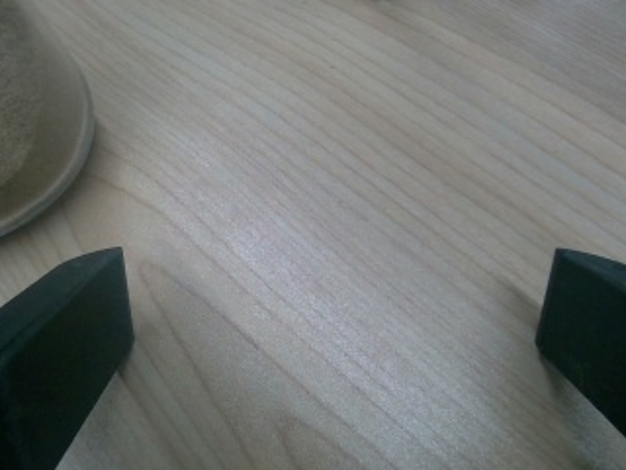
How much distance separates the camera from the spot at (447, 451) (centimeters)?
11.9 centimeters or so.
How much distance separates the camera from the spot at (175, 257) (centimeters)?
14.2 centimeters or so.
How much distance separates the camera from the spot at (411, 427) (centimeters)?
12.2 centimeters or so.
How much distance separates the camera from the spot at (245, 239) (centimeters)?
14.6 centimeters or so.
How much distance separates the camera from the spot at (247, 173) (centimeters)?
15.7 centimeters or so.
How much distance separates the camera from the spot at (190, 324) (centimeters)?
13.2 centimeters or so.
